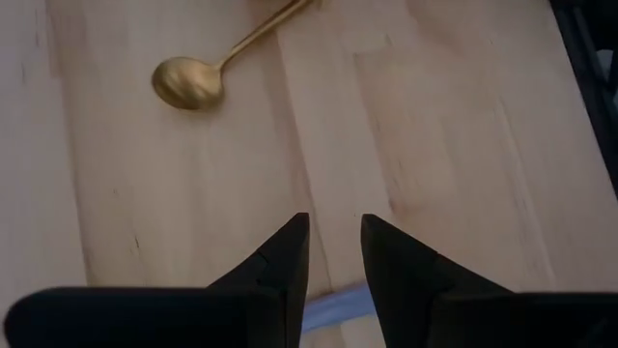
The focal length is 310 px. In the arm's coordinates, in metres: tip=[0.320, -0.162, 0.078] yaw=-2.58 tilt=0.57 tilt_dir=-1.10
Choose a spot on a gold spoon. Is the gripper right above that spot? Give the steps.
Gold spoon: at (187, 83)
Spot straight below the gripper: (321, 237)
Gap right in the picture: about -0.078 m
Gap up in the picture: about 0.088 m
Picture right, in the arm's axes = (cos(yaw), sin(yaw)) = (cos(-2.58), sin(-2.58)) = (-0.846, -0.533)
Picture up, in the arm's axes = (-sin(yaw), cos(yaw)) = (0.533, -0.846)
Move = gap right * picture right + gap up * picture up = -0.078 * (-0.846, -0.533) + 0.088 * (0.533, -0.846) = (0.113, -0.033) m
Goal = tip + move = (0.320, -0.162) + (0.113, -0.033) = (0.433, -0.195) m
Distance to move = sqrt(0.113^2 + (-0.033)^2) = 0.118 m
Lined up (within 0.02 m)? 0.118 >= 0.02, so no
